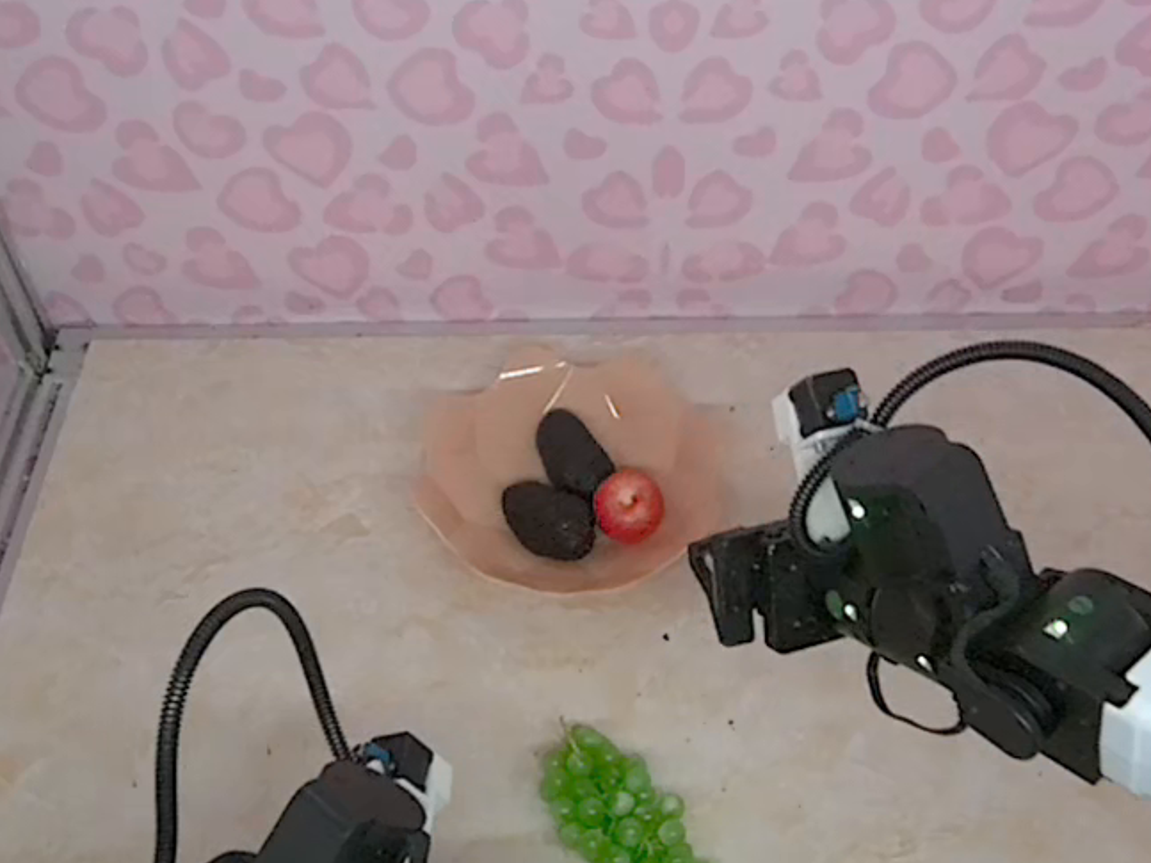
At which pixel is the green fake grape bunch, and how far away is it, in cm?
(596, 792), 90.7 cm
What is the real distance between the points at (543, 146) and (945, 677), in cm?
66.0
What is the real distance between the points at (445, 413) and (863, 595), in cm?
55.2
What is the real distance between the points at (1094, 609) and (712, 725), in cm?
43.6
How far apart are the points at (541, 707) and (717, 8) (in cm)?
55.2
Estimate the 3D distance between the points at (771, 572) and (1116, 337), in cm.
66.6
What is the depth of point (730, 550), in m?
0.721
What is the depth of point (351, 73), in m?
1.068
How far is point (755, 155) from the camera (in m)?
1.125
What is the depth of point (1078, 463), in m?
1.139
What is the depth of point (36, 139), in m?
1.105
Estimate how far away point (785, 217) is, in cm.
117.8
